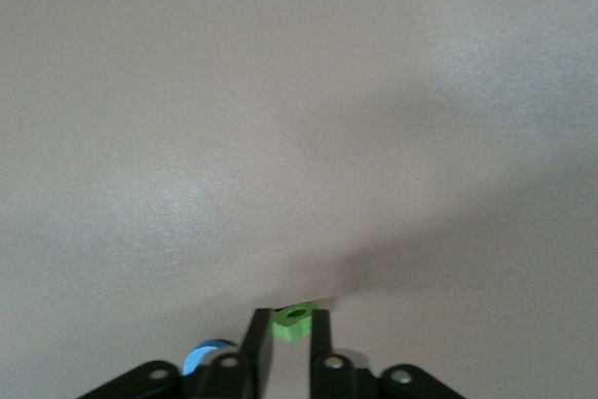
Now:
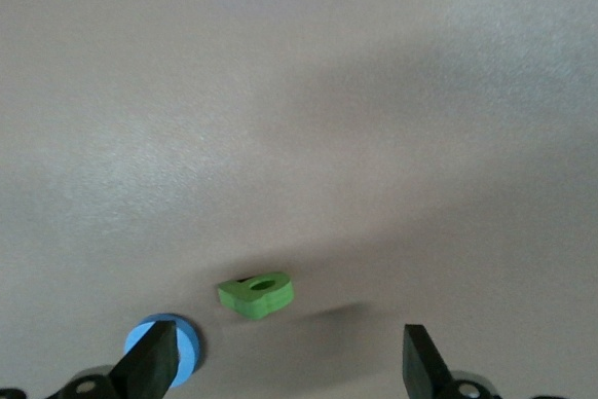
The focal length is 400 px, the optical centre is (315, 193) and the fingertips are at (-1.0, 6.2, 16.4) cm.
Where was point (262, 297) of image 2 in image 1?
[296, 322]
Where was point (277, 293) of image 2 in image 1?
[308, 319]
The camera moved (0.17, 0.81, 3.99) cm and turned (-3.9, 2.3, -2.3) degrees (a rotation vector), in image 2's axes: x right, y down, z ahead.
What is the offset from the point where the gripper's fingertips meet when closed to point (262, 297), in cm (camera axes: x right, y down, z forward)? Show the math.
Match in image 1: (296, 322)
Lens distortion: small
Without the rotation = (296, 322) rotated by (3.9, -2.3, 2.3) degrees = (276, 292)
Parallax in x = 276 - 262 = 14 px
Pixels from centre = 276 - 315 = -39 px
Depth = (focal length · move right - pixels from centre · move ahead) / parallax = (400 · 0.17 - (-39) · 3.99) / 14 = (68 - (-155.61)) / 14 = 223.61 / 14 = 16.0 cm
Right of the camera = (x - centre x) · depth / focal length = (262 - 315) · 16.0 / 400 = -2.1 cm
Down from the camera = (y - centre y) · depth / focal length = (297 - 193) · 16.0 / 400 = 4.2 cm
Offset = (right, down, depth) - fingertips = (-2.1, 4.2, 16.0) - (-1.0, 6.2, 16.4) = (-1.1, -2.0, -0.4) cm
If I closed now, would that point be between the fingertips? no
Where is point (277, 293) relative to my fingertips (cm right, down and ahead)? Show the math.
Match in image 1: (308, 319)
Lens distortion: small, but the shift is too small to rely on once the turn is undone
Estimated depth ≈ 15.8 cm
Right of the camera = (x - centre x) · depth / focal length = (277 - 315) · 15.8 / 400 = -1.5 cm
Down from the camera = (y - centre y) · depth / focal length = (293 - 193) · 15.8 / 400 = 4.0 cm
Offset = (right, down, depth) - fingertips = (-1.5, 4.0, 15.8) - (-1.0, 6.2, 16.4) = (-0.5, -2.2, -0.6) cm
If I closed now, would that point be between the fingertips? no
